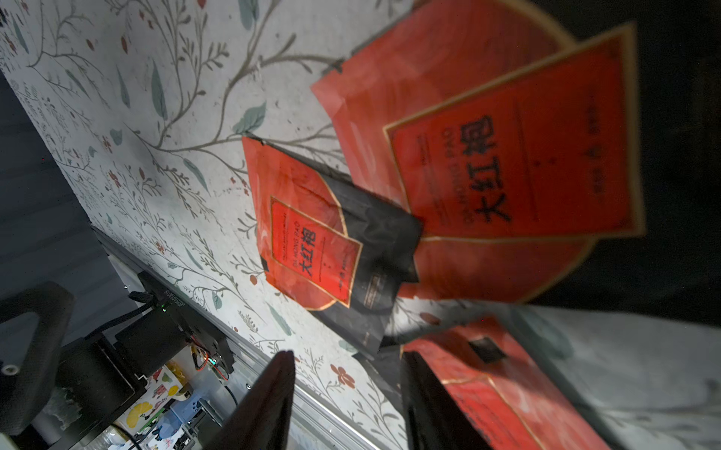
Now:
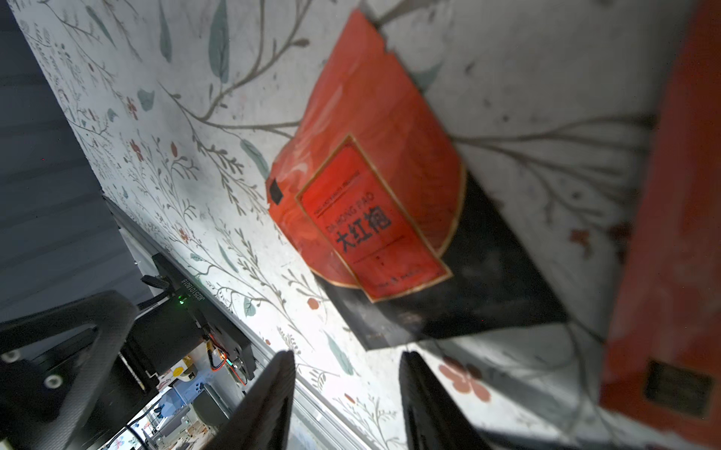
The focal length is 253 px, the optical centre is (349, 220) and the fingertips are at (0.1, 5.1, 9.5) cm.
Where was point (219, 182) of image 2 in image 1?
[176, 194]
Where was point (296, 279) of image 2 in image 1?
[239, 262]
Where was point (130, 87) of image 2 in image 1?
[104, 128]
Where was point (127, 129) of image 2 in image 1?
[105, 162]
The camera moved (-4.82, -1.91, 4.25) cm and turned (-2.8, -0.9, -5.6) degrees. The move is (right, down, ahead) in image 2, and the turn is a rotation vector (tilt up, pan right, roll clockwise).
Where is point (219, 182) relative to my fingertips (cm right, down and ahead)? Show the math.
In image 1: (176, 194)
Lens distortion: small
Corrected for the turn = (176, 194) rotated by (2.8, 0.9, 5.6) degrees = (184, 165)
Shift in x = 184 − 219 = -35 px
Pixels from centre = 184 − 349 = -165 px
Depth = (focal length × move right − pixels from centre × move ahead) ÷ shift = (253 × (-4.82) − (-165) × 4.25) ÷ (-35) = (-1219.46 − (-701.25)) ÷ (-35) = -518.21 ÷ (-35) = 14.8 cm
Right of the camera = (x − centre x) × depth ÷ focal length = (219 − 349) × 14.8 ÷ 253 = -7.6 cm
Down from the camera = (y − centre y) × depth ÷ focal length = (182 − 220) × 14.8 ÷ 253 = -2.2 cm
From the fingertips = (right, down, depth) − fingertips = (-7.6, -2.2, 14.8) − (0.1, 5.1, 9.5) = (-7.7, -7.3, 5.3) cm
Between the fingers? no
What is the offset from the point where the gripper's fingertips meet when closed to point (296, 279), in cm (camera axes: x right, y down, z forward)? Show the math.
In image 1: (239, 262)
Lens distortion: small
Corrected for the turn = (239, 262) rotated by (2.8, 0.9, 5.6) degrees = (241, 239)
Shift in x = 241 − 296 = -55 px
Pixels from centre = 241 − 349 = -108 px
Depth = (focal length × move right − pixels from centre × move ahead) ÷ shift = (253 × (-4.82) − (-108) × 4.25) ÷ (-55) = (-1219.46 − (-459)) ÷ (-55) = -760.46 ÷ (-55) = 13.8 cm
Right of the camera ≈ -2.9 cm
Down from the camera ≈ 3.0 cm
From the fingertips = (right, down, depth) − fingertips = (-2.9, 3.0, 13.8) − (0.1, 5.1, 9.5) = (-3.0, -2.1, 4.3) cm
Between the fingers? no
